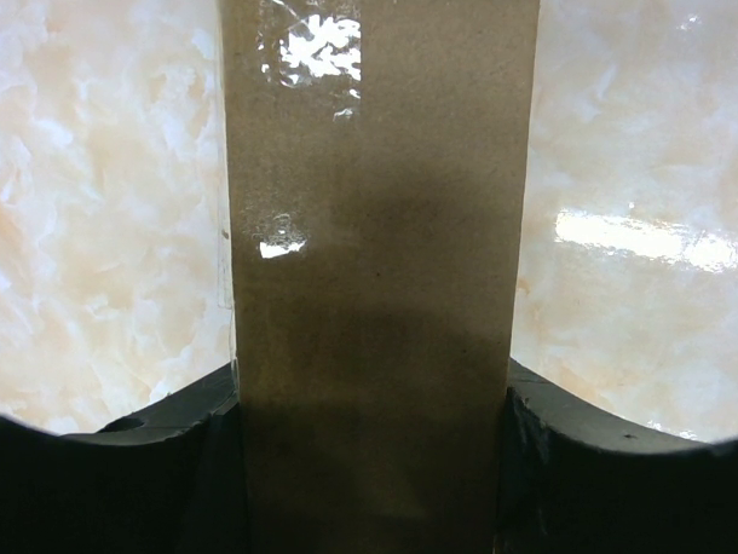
> how far is pixel x=178, y=162 from pixel x=568, y=21 in real life
About 15.4 centimeters apart.
> Which one is farther, camera-wise: pixel x=73, y=286 or pixel x=568, y=21?
Pixel x=73, y=286 sits farther back.
> Pixel x=91, y=213 is how far from pixel x=707, y=136?
Around 24.2 centimeters.
> farther from camera: pixel x=178, y=162 than pixel x=707, y=136?
Yes.
